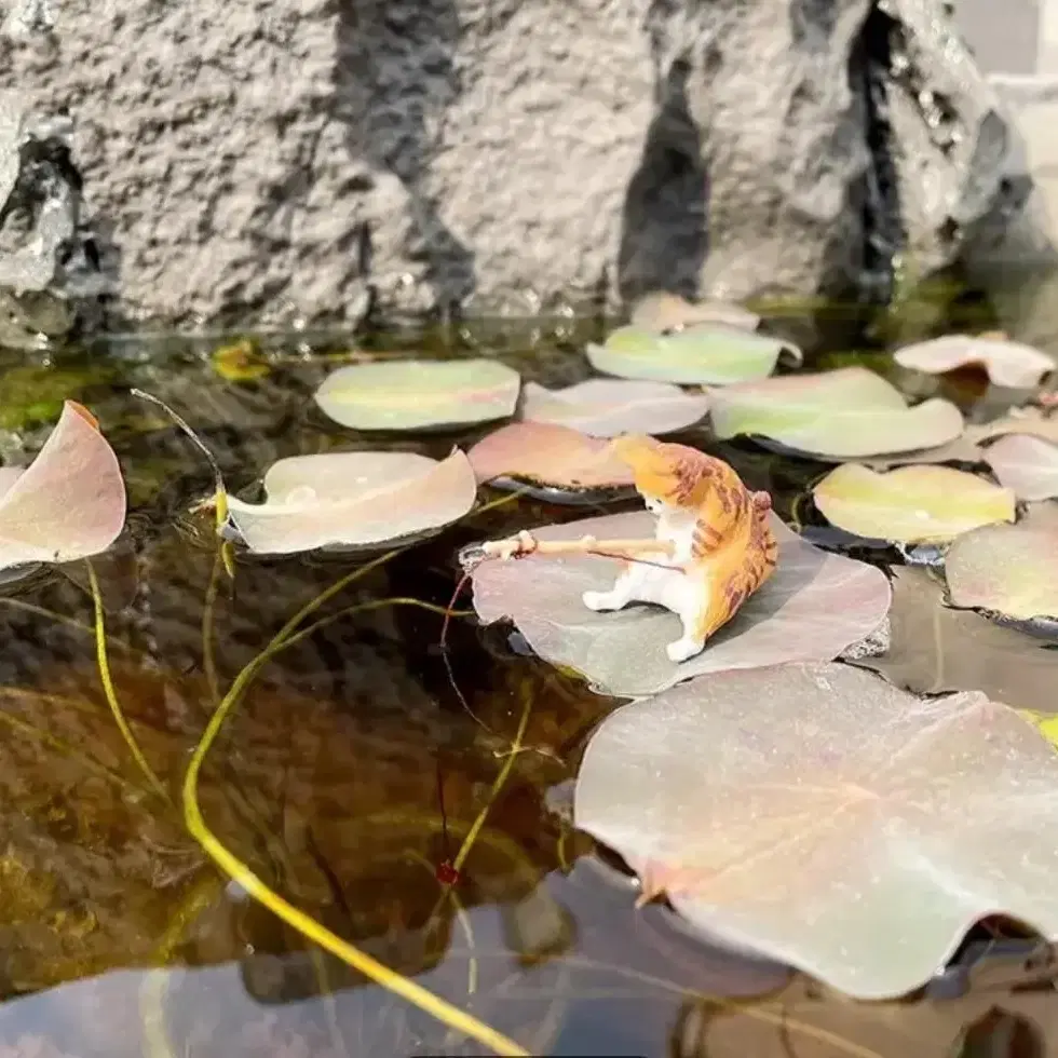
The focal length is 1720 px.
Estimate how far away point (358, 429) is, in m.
0.316
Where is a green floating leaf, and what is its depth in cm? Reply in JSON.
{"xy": [833, 415], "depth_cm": 31.5}
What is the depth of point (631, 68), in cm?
39.7
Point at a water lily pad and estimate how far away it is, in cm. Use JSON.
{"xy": [641, 634], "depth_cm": 23.2}
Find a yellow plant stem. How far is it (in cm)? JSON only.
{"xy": [112, 693], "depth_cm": 23.2}
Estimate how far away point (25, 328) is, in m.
0.370
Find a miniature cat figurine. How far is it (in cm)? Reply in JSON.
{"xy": [697, 541], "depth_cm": 22.7}
